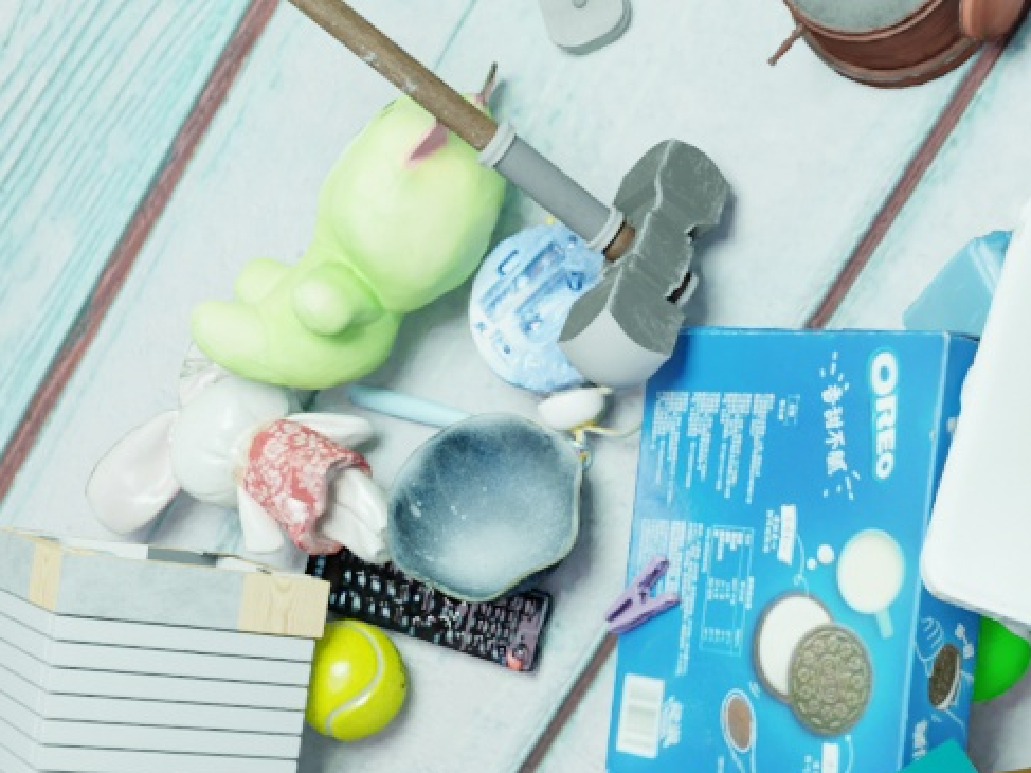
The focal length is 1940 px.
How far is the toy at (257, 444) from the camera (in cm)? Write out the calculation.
Edge pixels: (89, 473), (389, 515)
True size ≈ 16.9 cm
Apparent size = √((389 − 89)² + (515 − 473)²) = 303 px
Depth = focal length × true size ÷ apparent size = 1940 × 16.9 ÷ 303 = 108.2 cm
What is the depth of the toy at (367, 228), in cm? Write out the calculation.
Edge pixels: (464, 143), (243, 378)
True size ≈ 17.3 cm
Apparent size = √((464 − 243)² + (378 − 143)²) = 323 px
Depth = focal length × true size ÷ apparent size = 1940 × 17.3 ÷ 323 = 103.9 cm
